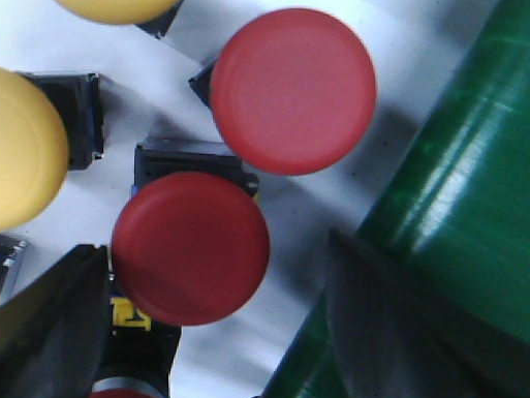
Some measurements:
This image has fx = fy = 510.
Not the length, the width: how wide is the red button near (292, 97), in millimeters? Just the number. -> 37
